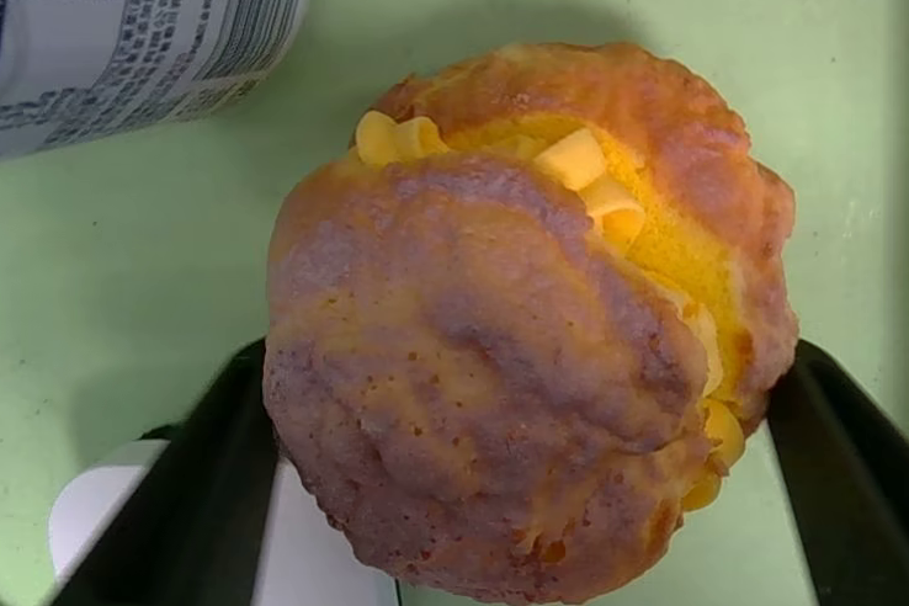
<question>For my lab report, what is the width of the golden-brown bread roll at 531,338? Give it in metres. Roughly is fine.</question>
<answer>0.07 metres</answer>
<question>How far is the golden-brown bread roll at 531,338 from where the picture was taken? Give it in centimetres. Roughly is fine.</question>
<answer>9 centimetres</answer>
